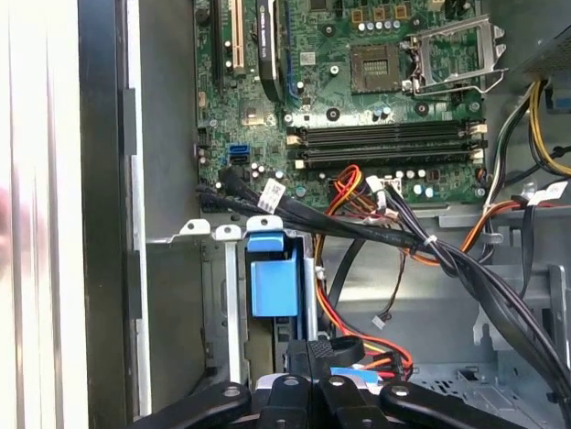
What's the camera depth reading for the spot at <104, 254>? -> I'd estimate 6.4 inches.
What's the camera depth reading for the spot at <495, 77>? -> I'd estimate 11.2 inches.
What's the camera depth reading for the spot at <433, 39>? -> I'd estimate 12.2 inches.
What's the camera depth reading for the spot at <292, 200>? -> I'd estimate 9.6 inches.
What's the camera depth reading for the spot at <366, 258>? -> I'd estimate 12.8 inches.
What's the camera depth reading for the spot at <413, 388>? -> I'd estimate 4.3 inches.
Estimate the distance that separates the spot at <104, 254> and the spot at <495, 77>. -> Straight line: 11.9 inches.
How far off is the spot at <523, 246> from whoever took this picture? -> The depth is 9.1 inches.
